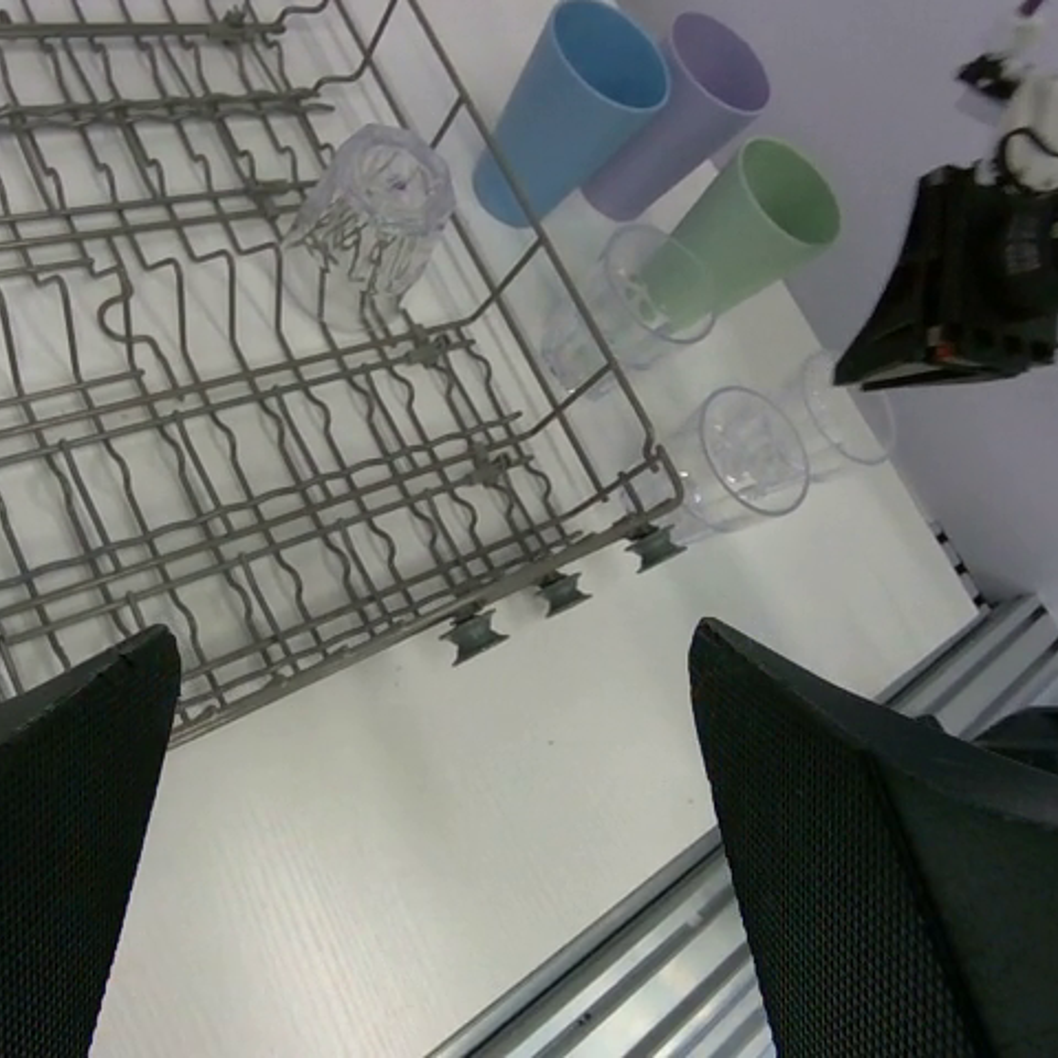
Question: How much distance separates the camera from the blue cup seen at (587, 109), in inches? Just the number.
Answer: 19.9

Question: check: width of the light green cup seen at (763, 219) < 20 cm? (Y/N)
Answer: Y.

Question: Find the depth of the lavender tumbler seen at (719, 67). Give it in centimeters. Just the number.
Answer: 59.7

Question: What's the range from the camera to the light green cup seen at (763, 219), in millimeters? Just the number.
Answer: 525

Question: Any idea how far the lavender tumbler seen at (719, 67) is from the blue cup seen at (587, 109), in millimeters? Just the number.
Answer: 161

